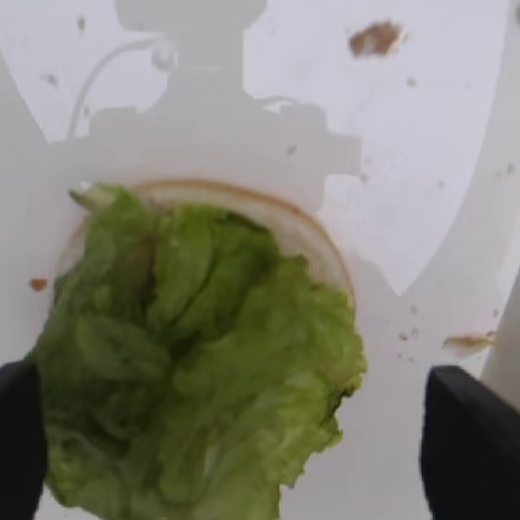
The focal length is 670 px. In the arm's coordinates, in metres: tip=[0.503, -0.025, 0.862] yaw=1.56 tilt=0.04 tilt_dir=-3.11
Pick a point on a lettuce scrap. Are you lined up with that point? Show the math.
Lettuce scrap: at (198, 363)
Going straight down, the gripper lands at: (233, 283)
Offset right in the image ≈ -0.009 m
Offset up in the image ≈ -0.012 m
Image right, in the arm's axes = (cos(yaw), sin(yaw)) = (cos(1.56), sin(1.56)) = (0.011, 1.000)
Image up, in the arm's axes = (-sin(yaw), cos(yaw)) = (-1.000, 0.011)
Move = offset right × image right + offset up × image up = -0.009 × (0.011, 1.000) + (-0.012) × (-1.000, 0.011) = (0.012, -0.009) m
Target = tip + move = (0.503, -0.025) + (0.012, -0.009) = (0.515, -0.034) m
Distance to move = √(0.012² + (-0.009)²) = 0.015 m
Lined up (within 0.02 m)? 0.015 < 0.02, so yes
